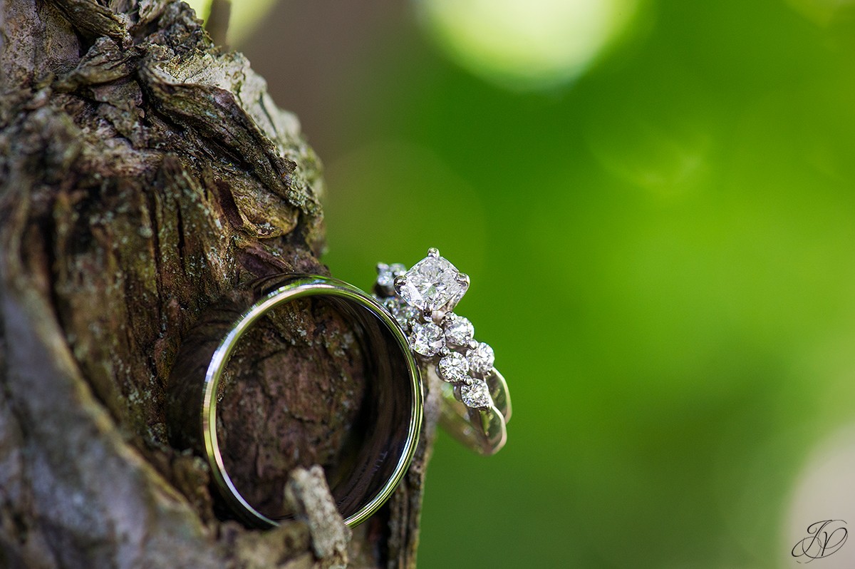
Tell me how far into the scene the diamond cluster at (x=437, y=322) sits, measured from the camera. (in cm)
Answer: 7.5 cm.
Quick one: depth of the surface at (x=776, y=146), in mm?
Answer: 103 mm.
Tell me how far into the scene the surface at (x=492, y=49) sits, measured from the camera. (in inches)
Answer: 4.4 in.
